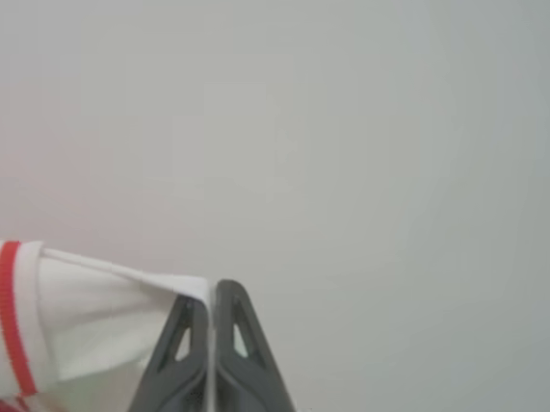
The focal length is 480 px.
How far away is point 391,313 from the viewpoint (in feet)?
0.932

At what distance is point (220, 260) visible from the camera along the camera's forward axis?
0.251 m

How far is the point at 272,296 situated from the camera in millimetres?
272

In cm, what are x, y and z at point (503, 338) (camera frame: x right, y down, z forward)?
(13.0, 7.7, 29.5)

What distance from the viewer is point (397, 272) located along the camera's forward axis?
277 mm

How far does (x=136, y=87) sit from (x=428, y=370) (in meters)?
0.231

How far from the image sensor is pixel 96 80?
0.197 meters

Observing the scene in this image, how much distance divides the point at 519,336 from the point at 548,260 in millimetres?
48

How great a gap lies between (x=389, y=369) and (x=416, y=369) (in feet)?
0.052

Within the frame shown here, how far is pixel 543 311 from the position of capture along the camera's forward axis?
0.965 ft

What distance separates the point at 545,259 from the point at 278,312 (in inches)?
5.92

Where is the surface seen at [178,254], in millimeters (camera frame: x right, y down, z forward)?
(-49, 25, 238)

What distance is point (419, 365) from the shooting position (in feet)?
0.964

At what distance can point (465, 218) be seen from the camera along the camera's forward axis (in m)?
0.272

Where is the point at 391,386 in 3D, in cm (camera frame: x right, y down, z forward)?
(6.8, 10.8, 29.6)

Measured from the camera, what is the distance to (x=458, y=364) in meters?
0.296
